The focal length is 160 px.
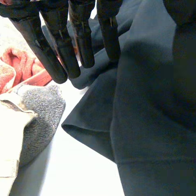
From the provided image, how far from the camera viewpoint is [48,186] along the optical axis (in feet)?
0.571

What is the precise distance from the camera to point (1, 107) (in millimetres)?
192

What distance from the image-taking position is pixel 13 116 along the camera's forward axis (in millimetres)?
177

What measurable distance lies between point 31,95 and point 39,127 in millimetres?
70

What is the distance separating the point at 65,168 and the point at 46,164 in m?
0.032

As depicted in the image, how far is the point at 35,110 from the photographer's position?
235 millimetres

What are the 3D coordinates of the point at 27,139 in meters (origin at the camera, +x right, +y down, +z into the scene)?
(-0.088, 0.053, 0.208)

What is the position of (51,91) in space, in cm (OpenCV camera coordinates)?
(-8.1, -1.2, 28.4)

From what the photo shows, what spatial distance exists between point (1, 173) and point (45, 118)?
93 millimetres

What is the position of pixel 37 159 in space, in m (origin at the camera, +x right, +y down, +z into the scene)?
(-0.078, 0.079, 0.210)

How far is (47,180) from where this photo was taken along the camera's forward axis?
180mm

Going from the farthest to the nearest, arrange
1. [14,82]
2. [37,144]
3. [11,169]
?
[14,82]
[37,144]
[11,169]

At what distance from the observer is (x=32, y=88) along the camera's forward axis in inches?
11.46

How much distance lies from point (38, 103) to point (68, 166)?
4.48 inches

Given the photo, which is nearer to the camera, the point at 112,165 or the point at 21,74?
the point at 112,165

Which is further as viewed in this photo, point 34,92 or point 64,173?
point 34,92

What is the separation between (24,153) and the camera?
0.207 metres

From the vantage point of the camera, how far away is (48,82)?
380mm

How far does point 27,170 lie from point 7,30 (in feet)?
1.564

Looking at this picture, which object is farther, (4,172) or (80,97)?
(80,97)

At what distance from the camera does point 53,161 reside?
19.4 cm

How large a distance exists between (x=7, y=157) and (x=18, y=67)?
13.48 inches

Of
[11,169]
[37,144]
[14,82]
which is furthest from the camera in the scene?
[14,82]
